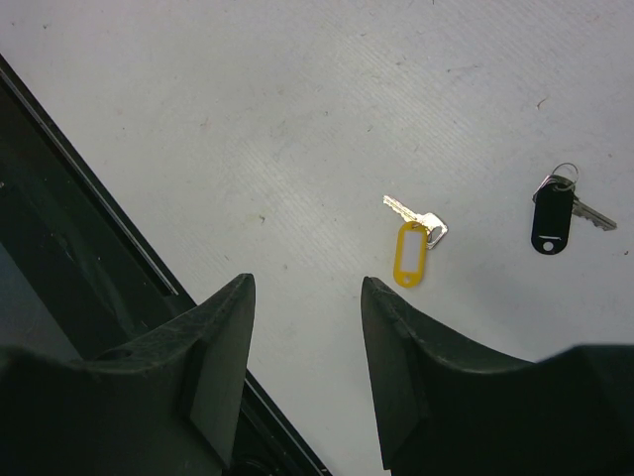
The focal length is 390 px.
The span of the black-tagged key along its longest direction is 5 centimetres.
The long yellow tag is approximately 2 centimetres in width.
Measured along its longest side, the long yellow tag is about 5 centimetres.
